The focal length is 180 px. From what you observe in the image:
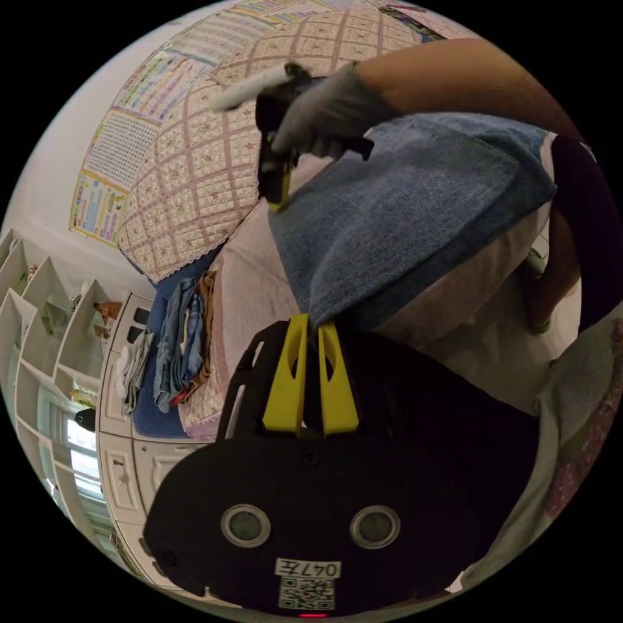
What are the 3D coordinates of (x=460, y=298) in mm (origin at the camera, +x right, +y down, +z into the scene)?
(342, -45, 343)

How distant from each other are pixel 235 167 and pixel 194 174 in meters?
0.27

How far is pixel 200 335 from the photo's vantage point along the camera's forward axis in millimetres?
773

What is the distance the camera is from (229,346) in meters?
0.61

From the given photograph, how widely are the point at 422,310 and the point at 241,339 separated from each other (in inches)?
20.43

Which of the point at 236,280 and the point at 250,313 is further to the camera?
the point at 236,280

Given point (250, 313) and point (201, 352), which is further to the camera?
point (201, 352)

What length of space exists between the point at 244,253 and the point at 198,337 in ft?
1.42

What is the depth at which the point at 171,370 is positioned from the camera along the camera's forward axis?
2.065 ft

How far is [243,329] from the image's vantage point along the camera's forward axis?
565mm

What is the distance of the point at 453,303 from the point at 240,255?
0.81 m

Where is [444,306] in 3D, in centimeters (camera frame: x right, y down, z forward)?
(30.3, -2.5, 35.7)

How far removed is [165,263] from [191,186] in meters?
0.58

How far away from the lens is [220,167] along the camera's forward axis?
734 mm

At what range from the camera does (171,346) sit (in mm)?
688

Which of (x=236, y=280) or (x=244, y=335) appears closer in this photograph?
(x=244, y=335)

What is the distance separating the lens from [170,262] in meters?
1.03

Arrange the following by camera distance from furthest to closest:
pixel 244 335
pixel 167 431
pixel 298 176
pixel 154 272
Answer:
pixel 154 272
pixel 167 431
pixel 298 176
pixel 244 335

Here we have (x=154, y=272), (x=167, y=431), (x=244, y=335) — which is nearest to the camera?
(x=244, y=335)

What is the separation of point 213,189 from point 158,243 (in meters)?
0.58

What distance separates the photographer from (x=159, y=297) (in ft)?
4.04

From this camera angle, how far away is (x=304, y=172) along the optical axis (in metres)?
0.66

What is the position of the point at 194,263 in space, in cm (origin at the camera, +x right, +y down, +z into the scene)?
(-80.6, -36.7, 105.5)
